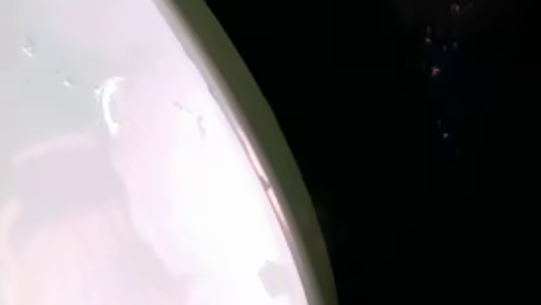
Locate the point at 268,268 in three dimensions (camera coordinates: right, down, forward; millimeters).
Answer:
(0, 17, 91)

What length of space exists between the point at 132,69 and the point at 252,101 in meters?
0.018

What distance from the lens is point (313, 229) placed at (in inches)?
3.45

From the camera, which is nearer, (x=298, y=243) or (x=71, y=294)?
(x=298, y=243)

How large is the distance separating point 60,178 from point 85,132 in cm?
1.1

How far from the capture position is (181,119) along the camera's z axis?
0.089 m

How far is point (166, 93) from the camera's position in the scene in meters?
0.088

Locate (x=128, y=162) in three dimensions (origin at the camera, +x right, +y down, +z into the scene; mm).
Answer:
(-20, 2, 96)

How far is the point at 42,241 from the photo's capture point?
11.0 centimetres

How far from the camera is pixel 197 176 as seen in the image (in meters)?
0.091

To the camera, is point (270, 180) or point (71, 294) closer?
point (270, 180)

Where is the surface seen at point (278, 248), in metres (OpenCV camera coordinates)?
(0.001, 0.013, 0.089)

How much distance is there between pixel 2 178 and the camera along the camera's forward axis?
10.9 centimetres

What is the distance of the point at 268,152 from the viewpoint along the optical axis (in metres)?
0.084

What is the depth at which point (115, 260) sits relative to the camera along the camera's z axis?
104 mm

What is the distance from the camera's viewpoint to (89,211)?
0.103 m

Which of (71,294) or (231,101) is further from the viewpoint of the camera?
(71,294)

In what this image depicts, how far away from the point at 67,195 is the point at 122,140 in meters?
0.016
